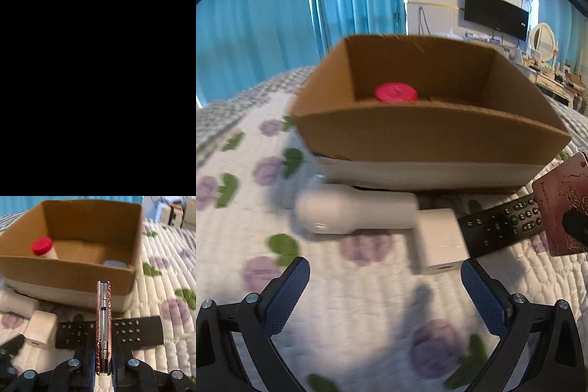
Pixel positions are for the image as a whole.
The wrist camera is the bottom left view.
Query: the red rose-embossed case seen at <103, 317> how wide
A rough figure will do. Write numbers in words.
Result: One centimetre.
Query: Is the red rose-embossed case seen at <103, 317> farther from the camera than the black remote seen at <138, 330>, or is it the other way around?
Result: The black remote.
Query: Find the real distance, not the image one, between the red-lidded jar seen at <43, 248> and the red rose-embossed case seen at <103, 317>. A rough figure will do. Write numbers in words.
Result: Sixteen centimetres.
